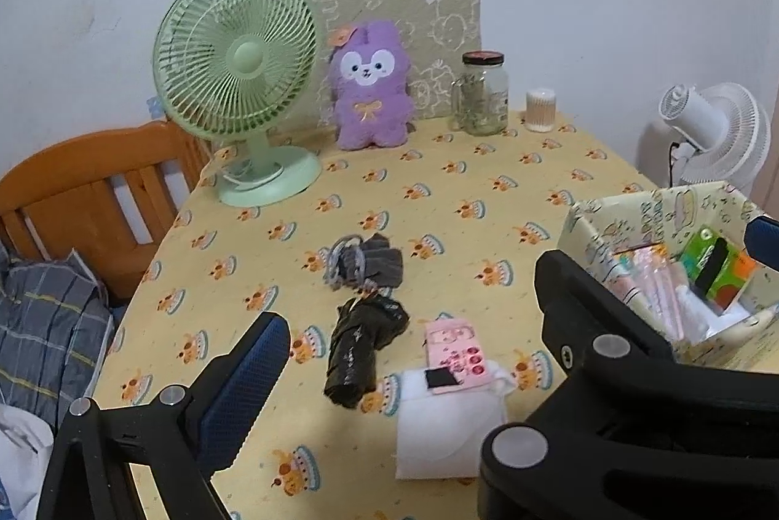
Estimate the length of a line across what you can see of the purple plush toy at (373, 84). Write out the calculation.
Real span ≈ 12.3 cm
Edges: (333, 88), (406, 82)
Span in pixels = √((406 − 333)² + (88 − 82)²) = 73 px
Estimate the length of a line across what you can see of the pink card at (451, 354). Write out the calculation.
Real span ≈ 3.9 cm
Edges: (427, 359), (481, 349)
Span in pixels = √((481 − 427)² + (359 − 349)²) = 55 px
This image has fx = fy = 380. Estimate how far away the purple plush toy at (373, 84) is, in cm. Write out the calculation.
Distance = focal length × real span / span in pixels = 380 × 12.3 / 73 = 64.0 cm
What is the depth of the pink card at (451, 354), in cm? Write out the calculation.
Distance = focal length × real span / span in pixels = 380 × 3.9 / 55 = 26.9 cm
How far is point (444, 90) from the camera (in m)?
0.72
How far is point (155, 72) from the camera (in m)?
0.31
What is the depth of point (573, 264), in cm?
9.4
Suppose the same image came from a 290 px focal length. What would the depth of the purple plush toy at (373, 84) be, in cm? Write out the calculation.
Distance = focal length × real span / span in pixels = 290 × 12.3 / 73 = 48.9 cm
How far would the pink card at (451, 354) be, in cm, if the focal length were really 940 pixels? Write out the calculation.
Distance = focal length × real span / span in pixels = 940 × 3.9 / 55 = 66.7 cm
